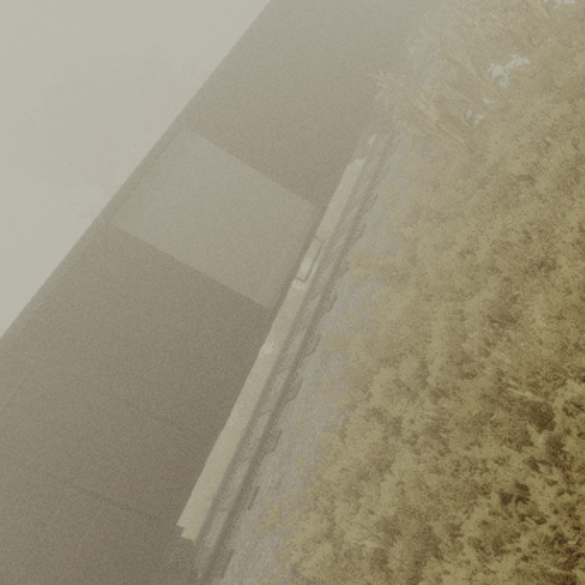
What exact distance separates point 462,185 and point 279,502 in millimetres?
6117

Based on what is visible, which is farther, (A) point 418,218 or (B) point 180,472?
(A) point 418,218

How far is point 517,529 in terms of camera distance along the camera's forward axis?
15.3 ft

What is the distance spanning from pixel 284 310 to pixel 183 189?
4.31m

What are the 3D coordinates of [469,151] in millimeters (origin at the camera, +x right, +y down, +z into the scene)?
(3585, -2869, 10448)

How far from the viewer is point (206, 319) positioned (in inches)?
415

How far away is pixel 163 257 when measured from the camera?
10623mm

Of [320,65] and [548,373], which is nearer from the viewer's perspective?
[548,373]

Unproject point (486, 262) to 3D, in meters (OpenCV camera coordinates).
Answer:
(2.52, -0.39, 6.79)

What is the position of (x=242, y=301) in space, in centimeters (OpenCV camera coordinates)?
(-90, 13, 1089)

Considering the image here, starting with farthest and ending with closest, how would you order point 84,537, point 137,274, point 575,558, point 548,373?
point 137,274, point 84,537, point 548,373, point 575,558

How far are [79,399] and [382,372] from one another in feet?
15.7

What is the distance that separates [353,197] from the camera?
15.8 m

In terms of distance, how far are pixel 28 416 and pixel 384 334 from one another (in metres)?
5.47

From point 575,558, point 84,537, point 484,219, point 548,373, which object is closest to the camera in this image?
point 575,558

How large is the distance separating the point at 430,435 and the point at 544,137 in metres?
4.75

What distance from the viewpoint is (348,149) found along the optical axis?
43.2 ft

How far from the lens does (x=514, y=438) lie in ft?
17.2

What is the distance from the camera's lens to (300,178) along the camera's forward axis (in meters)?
12.4

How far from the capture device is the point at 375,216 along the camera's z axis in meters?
12.9

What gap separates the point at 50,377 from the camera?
9.40 m

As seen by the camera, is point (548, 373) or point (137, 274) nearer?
point (548, 373)
